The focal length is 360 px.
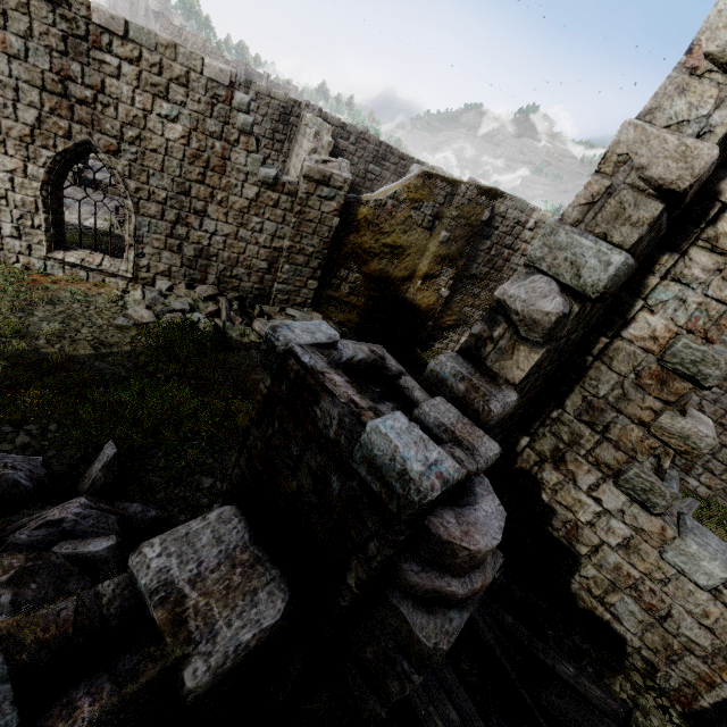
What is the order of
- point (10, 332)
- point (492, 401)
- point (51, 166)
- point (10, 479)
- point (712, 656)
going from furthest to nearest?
point (51, 166)
point (10, 332)
point (712, 656)
point (10, 479)
point (492, 401)

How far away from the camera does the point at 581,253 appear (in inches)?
124

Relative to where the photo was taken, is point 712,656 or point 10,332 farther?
point 10,332

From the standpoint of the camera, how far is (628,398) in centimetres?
549

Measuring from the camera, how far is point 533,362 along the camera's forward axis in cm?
342

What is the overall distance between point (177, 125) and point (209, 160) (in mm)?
976

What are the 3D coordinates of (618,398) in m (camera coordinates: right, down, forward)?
(3.91, 0.53, 5.57)

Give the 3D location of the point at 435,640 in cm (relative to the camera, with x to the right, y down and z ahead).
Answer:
(39, 148, 195)

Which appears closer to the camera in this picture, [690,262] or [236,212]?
[690,262]

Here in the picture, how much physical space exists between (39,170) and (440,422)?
39.0 feet

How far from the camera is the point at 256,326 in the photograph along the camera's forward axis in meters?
11.0

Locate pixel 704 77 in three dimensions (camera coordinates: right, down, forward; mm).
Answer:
(2892, -2421, 3080)

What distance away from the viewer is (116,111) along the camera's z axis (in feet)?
28.7

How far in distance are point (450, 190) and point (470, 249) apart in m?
2.27

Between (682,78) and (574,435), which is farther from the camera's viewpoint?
(574,435)

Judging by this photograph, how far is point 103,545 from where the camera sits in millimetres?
3996

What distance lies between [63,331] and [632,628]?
41.0 ft

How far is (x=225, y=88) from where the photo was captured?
29.2 feet

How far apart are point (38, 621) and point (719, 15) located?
610cm

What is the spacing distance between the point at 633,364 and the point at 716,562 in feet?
9.61

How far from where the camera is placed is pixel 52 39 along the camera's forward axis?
7.81 m

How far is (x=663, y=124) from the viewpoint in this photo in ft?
10.3

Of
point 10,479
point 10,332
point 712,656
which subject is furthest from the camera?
point 10,332
